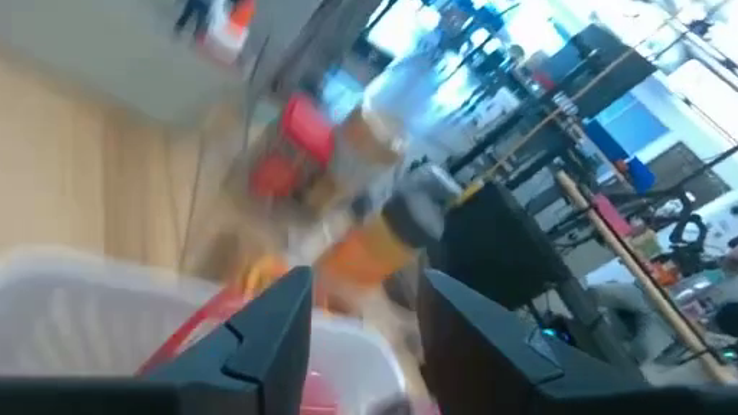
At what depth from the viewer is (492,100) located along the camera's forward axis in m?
4.13

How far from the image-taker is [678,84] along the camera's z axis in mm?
3296

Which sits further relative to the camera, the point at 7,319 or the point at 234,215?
the point at 234,215

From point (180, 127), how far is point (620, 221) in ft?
8.50

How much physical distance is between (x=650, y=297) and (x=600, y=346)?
1.063ft

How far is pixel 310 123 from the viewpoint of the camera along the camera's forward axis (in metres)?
0.37

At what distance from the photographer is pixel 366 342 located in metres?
0.26

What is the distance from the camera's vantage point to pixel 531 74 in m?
3.13

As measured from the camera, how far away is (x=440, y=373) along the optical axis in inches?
3.68

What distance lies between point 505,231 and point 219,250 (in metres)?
2.24

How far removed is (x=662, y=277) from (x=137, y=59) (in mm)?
2858

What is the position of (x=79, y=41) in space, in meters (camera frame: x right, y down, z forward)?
(-0.193, -0.111, 0.294)

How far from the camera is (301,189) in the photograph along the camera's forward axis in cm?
39.4

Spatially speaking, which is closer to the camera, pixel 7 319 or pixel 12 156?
pixel 7 319

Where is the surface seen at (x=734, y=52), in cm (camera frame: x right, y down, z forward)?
(234.1, -99.8, 318.2)

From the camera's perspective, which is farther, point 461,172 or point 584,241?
point 461,172

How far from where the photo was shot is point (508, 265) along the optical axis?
240.8 centimetres

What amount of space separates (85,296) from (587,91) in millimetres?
2987

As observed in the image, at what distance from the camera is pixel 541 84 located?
300.5 cm

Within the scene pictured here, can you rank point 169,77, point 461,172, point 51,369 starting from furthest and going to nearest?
point 461,172 → point 169,77 → point 51,369

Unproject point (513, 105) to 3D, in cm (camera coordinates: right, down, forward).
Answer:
(105.4, -74.6, 352.0)

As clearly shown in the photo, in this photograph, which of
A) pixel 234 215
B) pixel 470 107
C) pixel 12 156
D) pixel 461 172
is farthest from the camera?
pixel 470 107

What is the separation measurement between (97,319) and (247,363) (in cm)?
14.9
